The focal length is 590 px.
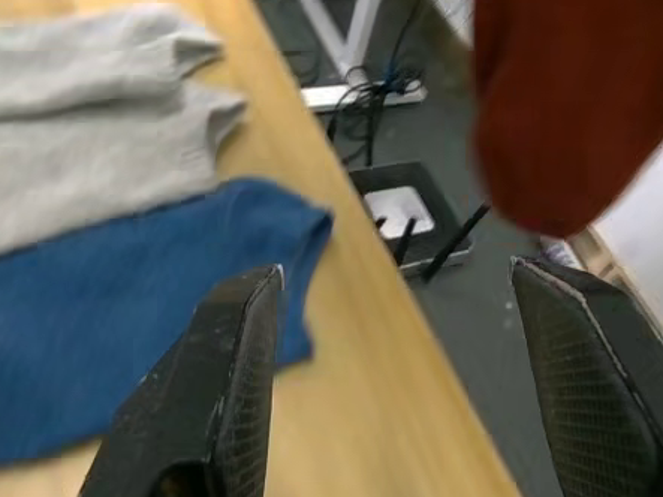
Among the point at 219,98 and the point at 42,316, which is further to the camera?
the point at 219,98

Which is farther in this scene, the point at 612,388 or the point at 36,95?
the point at 36,95

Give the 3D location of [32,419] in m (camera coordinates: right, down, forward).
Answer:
(-0.102, 0.058, 0.204)

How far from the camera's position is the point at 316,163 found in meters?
0.309

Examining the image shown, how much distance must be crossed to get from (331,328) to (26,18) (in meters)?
0.249

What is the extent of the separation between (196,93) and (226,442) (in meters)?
0.272

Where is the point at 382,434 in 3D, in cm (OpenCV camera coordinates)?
(2.0, 7.4, 23.7)

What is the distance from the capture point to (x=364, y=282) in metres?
0.272

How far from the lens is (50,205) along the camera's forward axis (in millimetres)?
253

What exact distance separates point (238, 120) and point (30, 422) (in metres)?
0.176

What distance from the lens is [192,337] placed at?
75 millimetres

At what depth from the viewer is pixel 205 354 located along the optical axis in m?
0.072

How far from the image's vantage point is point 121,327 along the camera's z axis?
231 millimetres

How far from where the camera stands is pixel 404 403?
0.245 meters

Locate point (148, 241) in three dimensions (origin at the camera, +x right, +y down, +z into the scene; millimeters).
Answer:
(-78, -3, 251)

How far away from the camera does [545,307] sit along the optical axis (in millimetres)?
89

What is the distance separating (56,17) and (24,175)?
115 millimetres

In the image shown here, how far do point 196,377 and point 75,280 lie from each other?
0.612ft

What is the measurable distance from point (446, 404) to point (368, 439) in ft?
0.123

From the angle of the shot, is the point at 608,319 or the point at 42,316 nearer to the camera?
the point at 608,319

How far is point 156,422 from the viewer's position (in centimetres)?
6.4

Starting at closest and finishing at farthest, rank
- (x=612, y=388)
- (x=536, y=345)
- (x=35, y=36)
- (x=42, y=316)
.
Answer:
(x=612, y=388)
(x=536, y=345)
(x=42, y=316)
(x=35, y=36)

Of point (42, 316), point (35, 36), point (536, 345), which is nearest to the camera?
point (536, 345)
